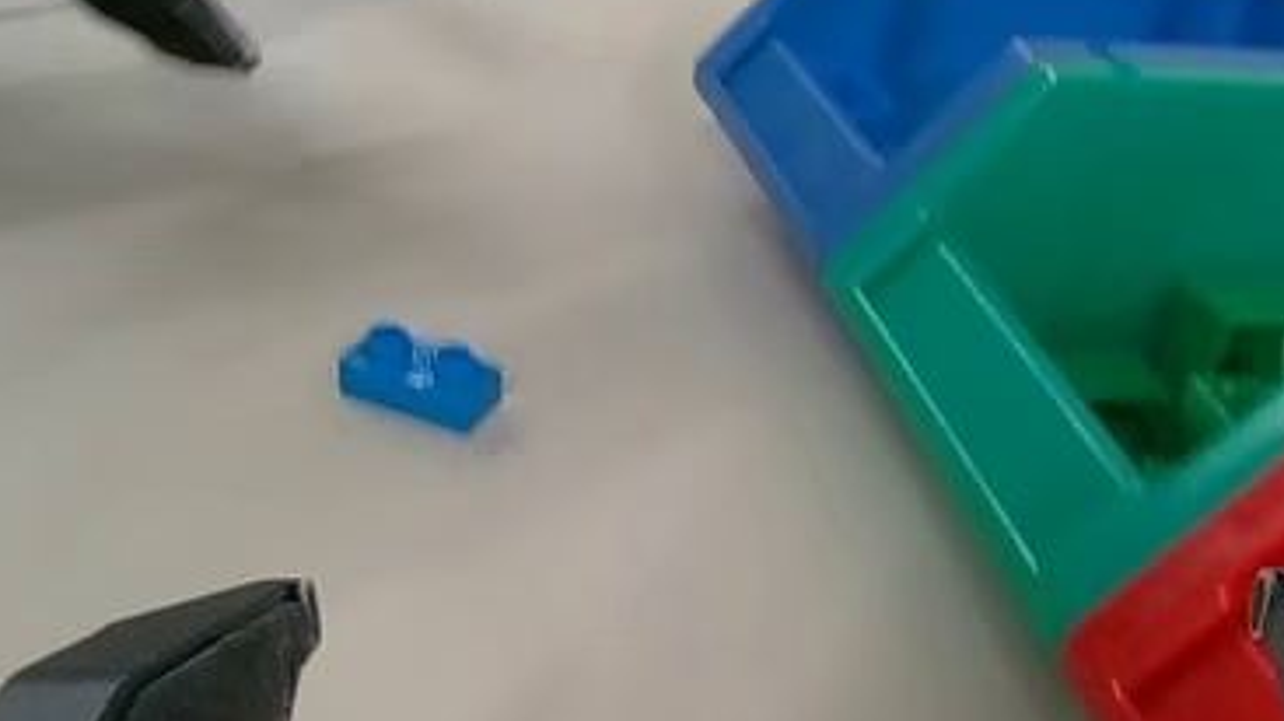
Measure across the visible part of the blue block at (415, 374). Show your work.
Actual span ~ 3.4 cm
Edges: (346, 351), (498, 402)
Span in the image = sqrt((498 - 346)**2 + (402 - 351)**2) = 160 px
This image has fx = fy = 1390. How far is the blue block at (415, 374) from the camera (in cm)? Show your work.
Distance from the camera = focal length * actual span / span in the image = 1390 * 3.4 / 160 = 29.5 cm
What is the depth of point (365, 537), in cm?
26.0
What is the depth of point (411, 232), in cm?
35.4
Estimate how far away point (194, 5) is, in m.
0.348
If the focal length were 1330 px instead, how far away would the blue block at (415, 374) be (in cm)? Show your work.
Distance from the camera = focal length * actual span / span in the image = 1330 * 3.4 / 160 = 28.3 cm
